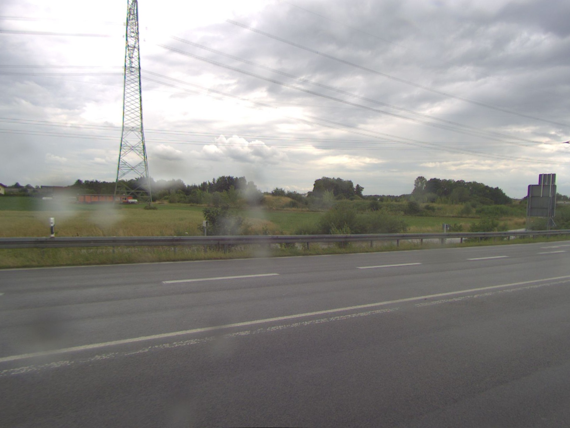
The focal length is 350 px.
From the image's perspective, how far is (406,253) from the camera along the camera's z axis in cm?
1497

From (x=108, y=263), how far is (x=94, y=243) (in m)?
1.00

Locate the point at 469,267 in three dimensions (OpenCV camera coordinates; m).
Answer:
(5.60, 1.57, 10.97)

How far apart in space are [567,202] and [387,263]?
2476 inches

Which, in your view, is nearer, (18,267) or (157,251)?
(18,267)

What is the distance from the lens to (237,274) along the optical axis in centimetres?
880

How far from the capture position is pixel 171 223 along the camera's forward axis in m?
35.7

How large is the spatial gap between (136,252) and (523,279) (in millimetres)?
11075

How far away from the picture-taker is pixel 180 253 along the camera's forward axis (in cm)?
1212

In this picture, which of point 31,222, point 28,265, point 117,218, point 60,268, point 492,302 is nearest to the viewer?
point 492,302

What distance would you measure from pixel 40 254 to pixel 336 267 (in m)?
8.91

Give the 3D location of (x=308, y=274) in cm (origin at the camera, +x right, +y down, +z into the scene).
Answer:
(59, 147, 891)

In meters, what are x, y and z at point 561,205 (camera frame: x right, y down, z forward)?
(41.87, -1.26, 55.10)

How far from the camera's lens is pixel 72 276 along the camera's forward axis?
25.7 feet

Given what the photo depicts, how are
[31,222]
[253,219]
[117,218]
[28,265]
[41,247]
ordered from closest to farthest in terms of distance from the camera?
[28,265] < [41,247] < [31,222] < [117,218] < [253,219]

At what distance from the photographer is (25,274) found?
789 centimetres

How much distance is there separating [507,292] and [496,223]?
25.3 metres

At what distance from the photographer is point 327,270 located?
32.1 ft

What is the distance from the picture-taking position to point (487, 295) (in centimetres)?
721

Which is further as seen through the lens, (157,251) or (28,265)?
(157,251)

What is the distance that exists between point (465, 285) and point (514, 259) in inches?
291

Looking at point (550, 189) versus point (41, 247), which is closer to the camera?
point (41, 247)

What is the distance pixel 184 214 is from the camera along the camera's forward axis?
3999cm
